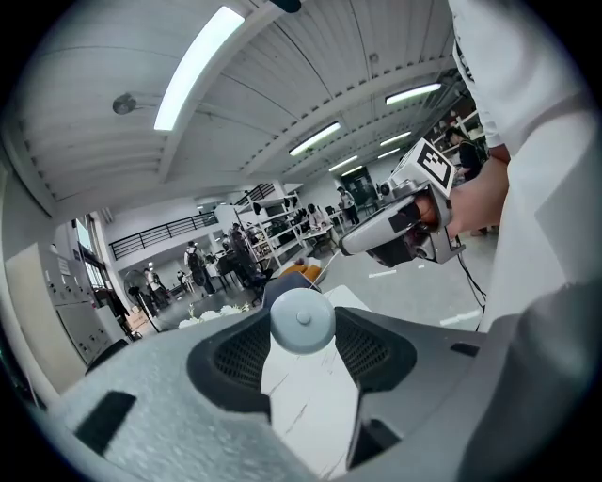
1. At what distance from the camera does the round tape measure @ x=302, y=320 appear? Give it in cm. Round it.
9 centimeters.
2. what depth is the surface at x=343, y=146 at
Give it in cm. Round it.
424 centimeters.
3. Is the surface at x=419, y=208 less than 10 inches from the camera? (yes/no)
Yes.
